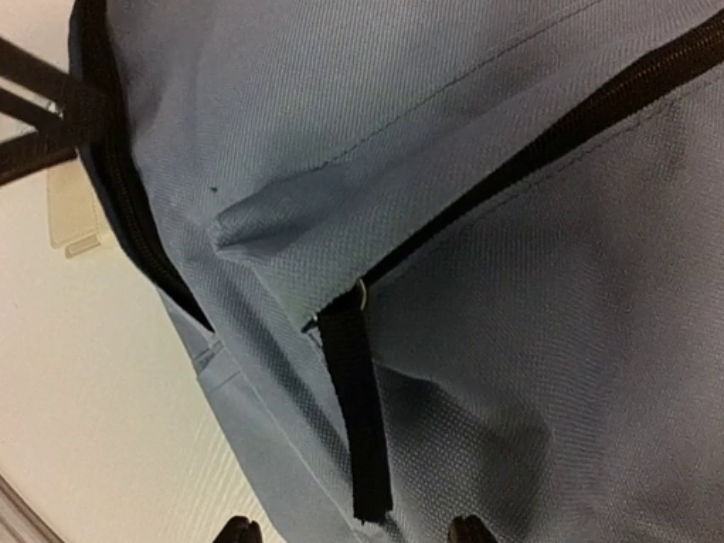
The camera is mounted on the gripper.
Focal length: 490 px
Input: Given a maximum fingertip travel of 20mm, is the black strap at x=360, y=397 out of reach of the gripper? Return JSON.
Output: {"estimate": true}
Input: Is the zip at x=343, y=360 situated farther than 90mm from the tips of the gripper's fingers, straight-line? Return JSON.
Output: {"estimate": false}
